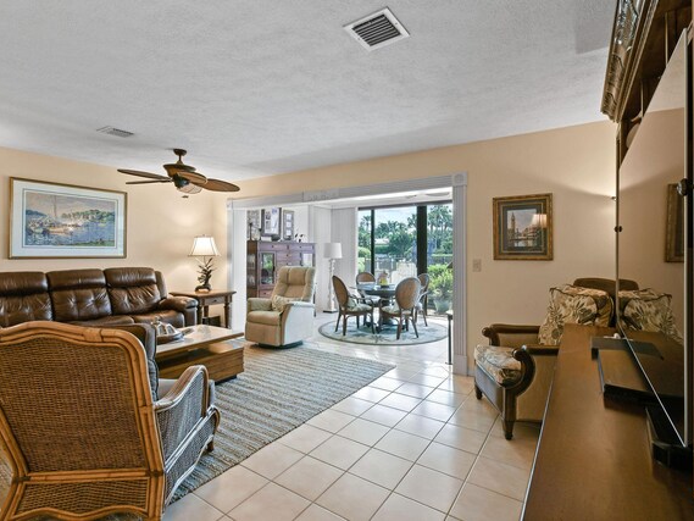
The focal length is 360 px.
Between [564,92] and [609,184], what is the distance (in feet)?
3.51

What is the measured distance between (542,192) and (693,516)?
3.38 metres

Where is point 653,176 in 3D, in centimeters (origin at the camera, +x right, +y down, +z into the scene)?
(92, -25, 108)

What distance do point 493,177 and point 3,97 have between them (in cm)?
425

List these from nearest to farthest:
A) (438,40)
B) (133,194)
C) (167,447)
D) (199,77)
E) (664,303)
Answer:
(664,303) < (167,447) < (438,40) < (199,77) < (133,194)

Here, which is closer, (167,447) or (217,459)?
(167,447)

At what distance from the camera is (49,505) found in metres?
1.56

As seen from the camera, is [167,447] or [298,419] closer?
[167,447]

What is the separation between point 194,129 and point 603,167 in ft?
12.5

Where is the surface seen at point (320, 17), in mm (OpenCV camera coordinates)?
(-136, -1232, 1842)

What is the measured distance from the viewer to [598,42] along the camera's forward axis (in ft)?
6.66

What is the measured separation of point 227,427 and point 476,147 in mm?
3490

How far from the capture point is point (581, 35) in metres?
1.98

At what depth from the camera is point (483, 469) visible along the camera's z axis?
2149mm

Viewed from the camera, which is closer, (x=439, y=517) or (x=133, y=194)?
(x=439, y=517)

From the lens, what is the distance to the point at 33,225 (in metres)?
4.39

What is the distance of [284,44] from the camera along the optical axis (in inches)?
81.9

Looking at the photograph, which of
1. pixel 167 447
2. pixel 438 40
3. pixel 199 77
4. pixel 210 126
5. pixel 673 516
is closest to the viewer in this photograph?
pixel 673 516

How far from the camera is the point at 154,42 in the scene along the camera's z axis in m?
2.07

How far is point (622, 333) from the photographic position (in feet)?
5.21

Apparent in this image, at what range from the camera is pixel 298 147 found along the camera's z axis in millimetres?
4044

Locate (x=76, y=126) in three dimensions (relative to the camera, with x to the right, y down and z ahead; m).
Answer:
(-2.54, -1.26, 3.42)

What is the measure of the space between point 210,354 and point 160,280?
2373mm
